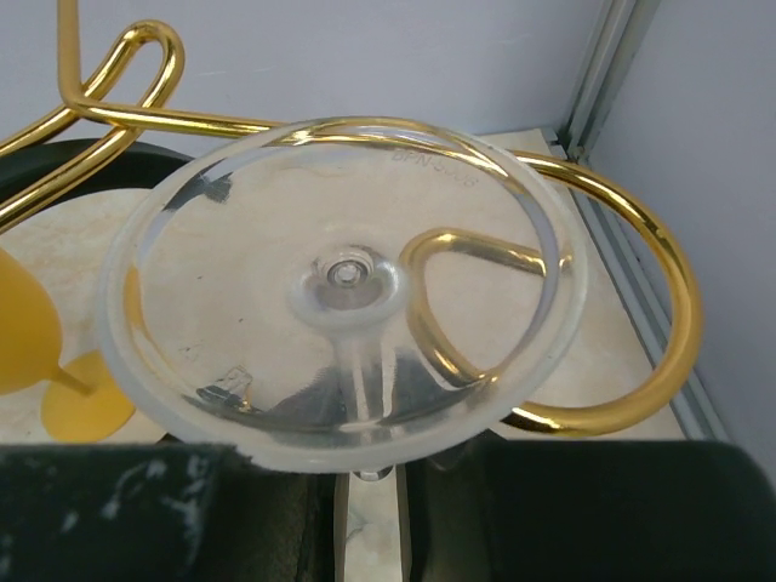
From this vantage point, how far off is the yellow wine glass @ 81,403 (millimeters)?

About 350 millimeters.

